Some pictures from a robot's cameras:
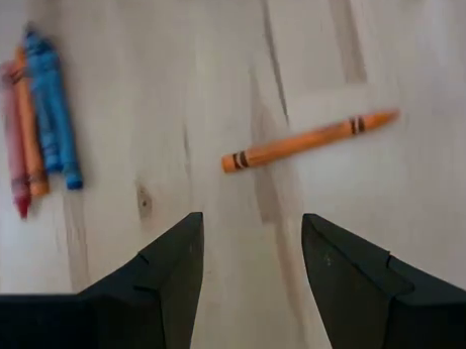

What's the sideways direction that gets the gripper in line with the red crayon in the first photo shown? left
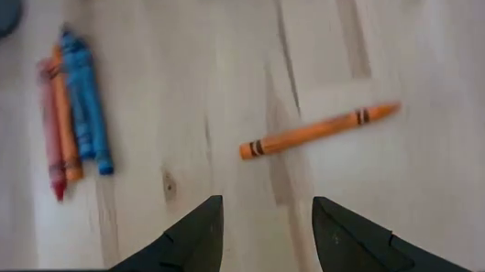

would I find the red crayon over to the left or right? left
